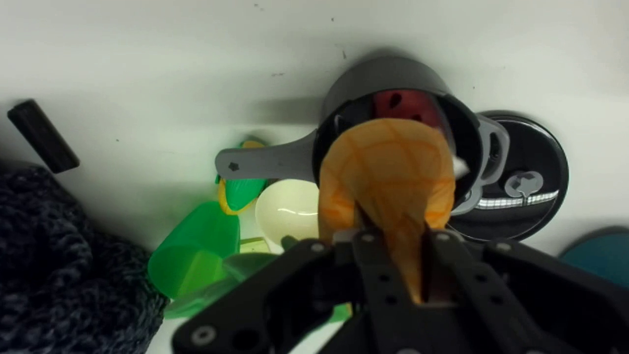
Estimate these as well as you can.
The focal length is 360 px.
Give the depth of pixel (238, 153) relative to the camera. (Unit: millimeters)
251mm
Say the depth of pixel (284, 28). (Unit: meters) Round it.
0.28m
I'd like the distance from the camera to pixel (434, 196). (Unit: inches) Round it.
6in
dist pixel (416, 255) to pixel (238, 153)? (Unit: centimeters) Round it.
16cm
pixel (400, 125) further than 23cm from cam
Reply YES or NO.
NO
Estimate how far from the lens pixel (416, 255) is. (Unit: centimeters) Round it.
13cm
